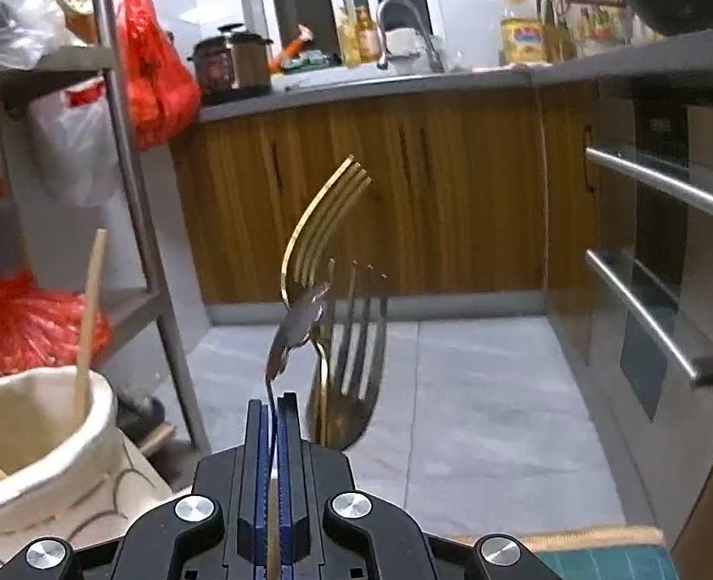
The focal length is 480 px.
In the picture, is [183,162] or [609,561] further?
[183,162]

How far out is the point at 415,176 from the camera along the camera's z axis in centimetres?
142.0

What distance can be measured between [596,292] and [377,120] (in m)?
0.791

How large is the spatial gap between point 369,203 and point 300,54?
2.953 ft

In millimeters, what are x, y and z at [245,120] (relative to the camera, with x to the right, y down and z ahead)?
(-338, -538, 1417)

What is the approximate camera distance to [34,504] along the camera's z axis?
99 mm

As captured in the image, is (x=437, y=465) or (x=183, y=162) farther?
(x=183, y=162)

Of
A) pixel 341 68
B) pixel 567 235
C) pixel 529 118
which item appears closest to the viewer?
pixel 567 235

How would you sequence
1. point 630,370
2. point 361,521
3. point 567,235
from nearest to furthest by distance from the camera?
1. point 361,521
2. point 630,370
3. point 567,235

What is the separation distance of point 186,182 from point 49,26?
108.9 centimetres

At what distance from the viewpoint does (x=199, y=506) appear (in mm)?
75

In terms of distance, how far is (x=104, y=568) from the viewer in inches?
2.58

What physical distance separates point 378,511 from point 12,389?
15.6 centimetres

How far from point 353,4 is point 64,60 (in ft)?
5.380

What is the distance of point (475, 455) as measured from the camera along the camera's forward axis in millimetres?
988

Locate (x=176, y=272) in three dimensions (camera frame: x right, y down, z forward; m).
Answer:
(-0.602, -0.061, 1.534)

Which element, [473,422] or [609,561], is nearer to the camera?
[609,561]

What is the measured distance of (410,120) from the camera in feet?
4.462

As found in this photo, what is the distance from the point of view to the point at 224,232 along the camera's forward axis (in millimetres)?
1571

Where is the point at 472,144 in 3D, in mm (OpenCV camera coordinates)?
(357, -429, 1363)

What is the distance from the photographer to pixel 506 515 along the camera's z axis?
2.677 feet

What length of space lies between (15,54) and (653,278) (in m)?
0.962

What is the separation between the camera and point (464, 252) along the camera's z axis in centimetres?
148.8
